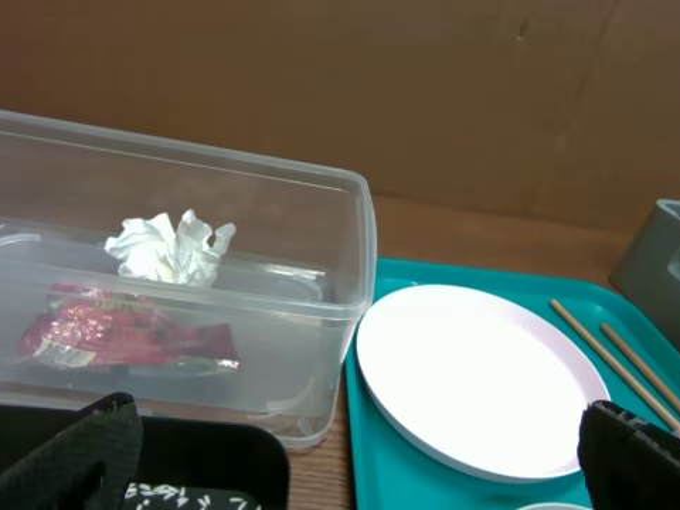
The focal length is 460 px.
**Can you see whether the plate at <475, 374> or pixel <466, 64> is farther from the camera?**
pixel <466, 64>

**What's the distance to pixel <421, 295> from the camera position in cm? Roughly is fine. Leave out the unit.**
39

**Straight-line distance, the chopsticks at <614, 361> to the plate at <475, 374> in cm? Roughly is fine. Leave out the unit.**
14

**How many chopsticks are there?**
Two chopsticks

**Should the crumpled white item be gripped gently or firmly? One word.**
Gently

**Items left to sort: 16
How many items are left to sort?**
There are 16 items left to sort.

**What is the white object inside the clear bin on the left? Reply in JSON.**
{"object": "crumpled white tissue"}

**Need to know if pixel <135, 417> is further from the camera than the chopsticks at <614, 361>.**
no

